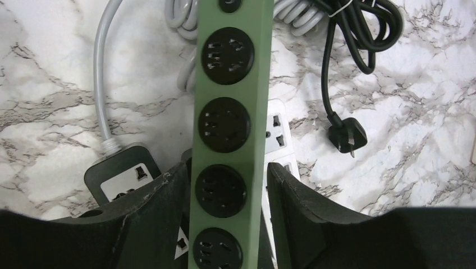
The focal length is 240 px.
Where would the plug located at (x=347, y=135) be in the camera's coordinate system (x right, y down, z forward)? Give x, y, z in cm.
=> [11.9, -0.2, 27.0]
